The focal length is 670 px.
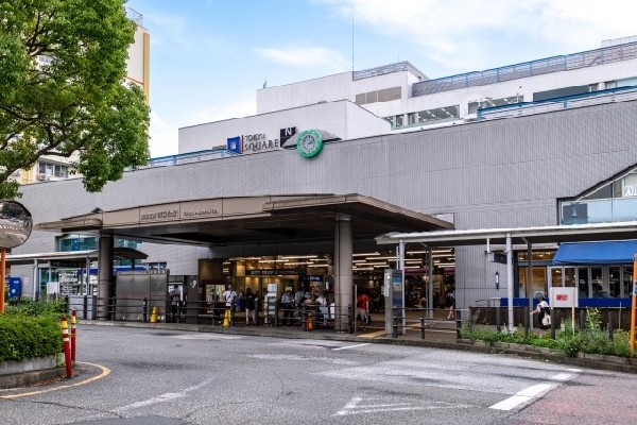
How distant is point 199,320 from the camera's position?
31.1 meters

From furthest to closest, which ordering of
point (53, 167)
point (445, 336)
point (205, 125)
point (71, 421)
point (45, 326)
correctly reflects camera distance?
point (53, 167) → point (205, 125) → point (445, 336) → point (45, 326) → point (71, 421)

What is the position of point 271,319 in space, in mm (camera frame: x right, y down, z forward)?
(-1970, 4450, 27938)

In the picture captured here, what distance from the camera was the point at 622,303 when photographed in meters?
24.6

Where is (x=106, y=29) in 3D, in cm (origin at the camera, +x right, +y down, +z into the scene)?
(-445, -385, 1407)

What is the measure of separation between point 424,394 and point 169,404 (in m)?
4.07

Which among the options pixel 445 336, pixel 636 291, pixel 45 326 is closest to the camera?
pixel 45 326

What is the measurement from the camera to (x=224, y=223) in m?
27.6

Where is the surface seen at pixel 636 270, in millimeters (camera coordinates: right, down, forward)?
(7603, 1383, 16016)

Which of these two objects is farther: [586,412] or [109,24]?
[109,24]

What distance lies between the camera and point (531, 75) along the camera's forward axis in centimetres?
5591

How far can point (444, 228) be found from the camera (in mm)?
29078

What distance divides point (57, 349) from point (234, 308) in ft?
52.6

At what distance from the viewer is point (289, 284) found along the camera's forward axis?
37.2 m

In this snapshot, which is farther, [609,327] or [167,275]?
[167,275]

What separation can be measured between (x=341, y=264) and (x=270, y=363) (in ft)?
31.5

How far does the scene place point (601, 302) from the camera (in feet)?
82.8

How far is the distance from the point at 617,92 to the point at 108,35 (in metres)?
22.9

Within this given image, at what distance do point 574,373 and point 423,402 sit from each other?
5727 millimetres

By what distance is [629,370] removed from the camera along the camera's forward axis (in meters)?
15.5

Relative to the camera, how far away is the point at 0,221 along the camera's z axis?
41.3 ft

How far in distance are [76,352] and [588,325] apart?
13.4m

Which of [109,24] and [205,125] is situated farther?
[205,125]
